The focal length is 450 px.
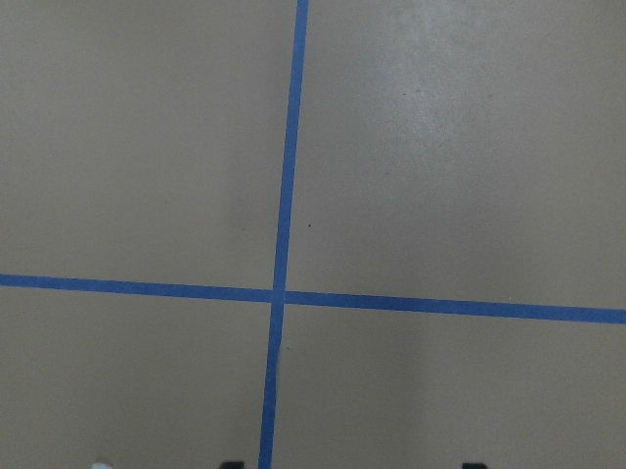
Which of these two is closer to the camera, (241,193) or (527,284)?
(527,284)

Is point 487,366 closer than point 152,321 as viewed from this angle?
Yes

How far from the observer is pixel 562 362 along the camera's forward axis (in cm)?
32.3

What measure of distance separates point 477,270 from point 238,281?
18.7 cm

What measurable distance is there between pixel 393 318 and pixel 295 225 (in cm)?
10.6

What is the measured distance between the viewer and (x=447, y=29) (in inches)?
14.64

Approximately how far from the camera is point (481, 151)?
35.4 cm

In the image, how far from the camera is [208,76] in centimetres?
39.5

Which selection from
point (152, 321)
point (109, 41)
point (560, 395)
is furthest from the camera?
point (109, 41)

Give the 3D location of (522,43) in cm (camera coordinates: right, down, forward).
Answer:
(16.8, -15.2, 36.2)

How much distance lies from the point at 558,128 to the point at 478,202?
85mm

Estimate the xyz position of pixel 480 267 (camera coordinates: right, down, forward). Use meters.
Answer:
(0.127, 0.026, 0.341)

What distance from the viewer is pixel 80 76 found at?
1.356 ft

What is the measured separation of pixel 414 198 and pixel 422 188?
0.035 ft

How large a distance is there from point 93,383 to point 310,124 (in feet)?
0.912

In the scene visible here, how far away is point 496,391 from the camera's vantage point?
1.071ft

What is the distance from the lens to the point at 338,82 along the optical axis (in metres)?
0.378

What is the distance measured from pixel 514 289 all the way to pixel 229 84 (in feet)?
0.939

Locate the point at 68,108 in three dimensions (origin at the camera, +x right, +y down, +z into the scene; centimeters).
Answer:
(-22.2, -11.3, 41.0)

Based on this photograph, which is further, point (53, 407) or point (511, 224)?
point (53, 407)

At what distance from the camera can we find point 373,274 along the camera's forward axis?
351 millimetres

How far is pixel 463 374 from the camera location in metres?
0.331

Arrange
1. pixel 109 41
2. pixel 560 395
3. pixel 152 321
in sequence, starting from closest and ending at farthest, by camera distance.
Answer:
pixel 560 395
pixel 152 321
pixel 109 41
